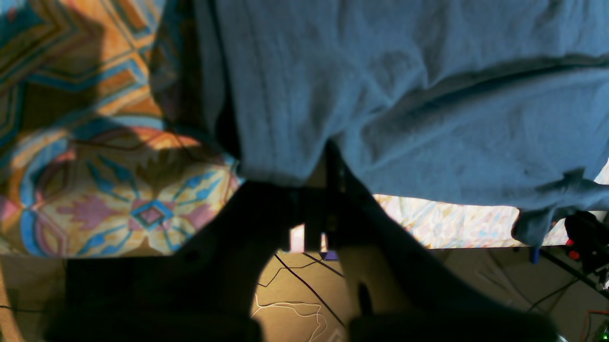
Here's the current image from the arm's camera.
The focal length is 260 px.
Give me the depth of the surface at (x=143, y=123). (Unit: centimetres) Approximately 9.7 centimetres
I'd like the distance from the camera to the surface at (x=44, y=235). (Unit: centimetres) Approximately 9.7 centimetres
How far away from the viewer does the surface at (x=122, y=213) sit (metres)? Approximately 0.107 metres
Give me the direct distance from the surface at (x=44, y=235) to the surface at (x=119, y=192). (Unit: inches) Approximately 1.2 inches
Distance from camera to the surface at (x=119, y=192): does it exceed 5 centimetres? Yep
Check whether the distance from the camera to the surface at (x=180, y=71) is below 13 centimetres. Yep
